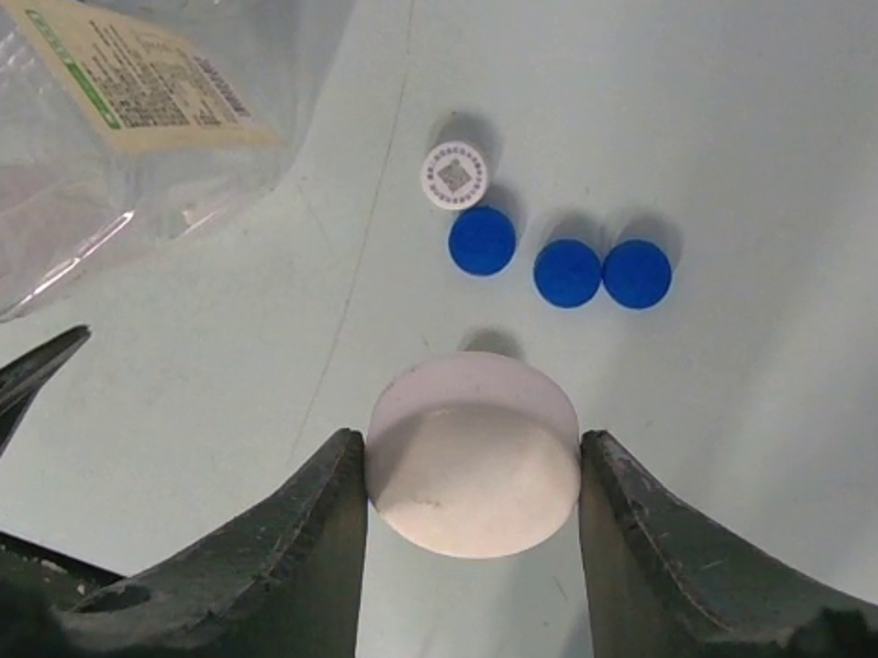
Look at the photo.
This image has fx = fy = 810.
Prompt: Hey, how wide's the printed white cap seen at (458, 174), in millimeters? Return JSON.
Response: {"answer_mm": 29}

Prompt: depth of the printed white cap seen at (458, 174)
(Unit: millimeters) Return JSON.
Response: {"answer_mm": 347}

